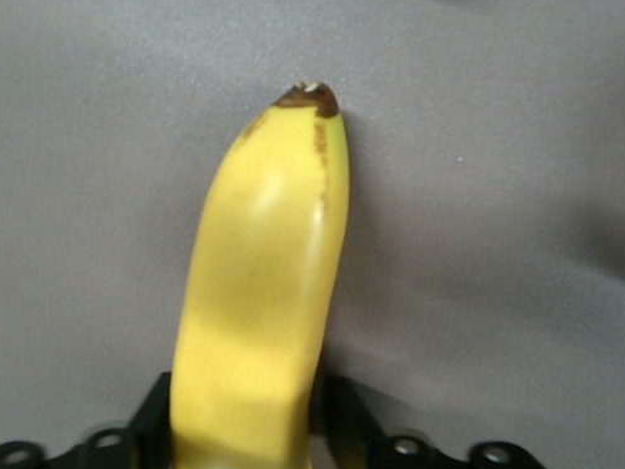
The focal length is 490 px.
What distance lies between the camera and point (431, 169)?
0.139 meters

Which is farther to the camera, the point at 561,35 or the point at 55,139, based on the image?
the point at 55,139

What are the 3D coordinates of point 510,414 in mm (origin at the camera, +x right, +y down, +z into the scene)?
(58, 53, 146)

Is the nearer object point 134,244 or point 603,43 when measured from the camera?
point 603,43

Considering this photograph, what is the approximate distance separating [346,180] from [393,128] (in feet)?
0.078

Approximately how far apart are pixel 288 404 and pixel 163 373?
1.99 inches

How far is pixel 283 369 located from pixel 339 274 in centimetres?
3.5

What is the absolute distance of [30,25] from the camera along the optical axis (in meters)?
0.146

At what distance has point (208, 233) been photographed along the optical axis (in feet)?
0.418

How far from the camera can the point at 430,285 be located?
0.143 meters

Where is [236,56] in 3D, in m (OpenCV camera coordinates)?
(-0.022, -0.052, 0.140)

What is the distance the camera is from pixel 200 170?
5.77 inches

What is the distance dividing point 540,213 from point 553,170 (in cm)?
1.2

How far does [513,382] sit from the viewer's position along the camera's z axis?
145 mm

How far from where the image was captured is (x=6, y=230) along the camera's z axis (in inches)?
6.20

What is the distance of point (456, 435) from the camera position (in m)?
0.149

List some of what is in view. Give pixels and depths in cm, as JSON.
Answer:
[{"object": "banana", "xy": [265, 277], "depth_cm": 12.2}]
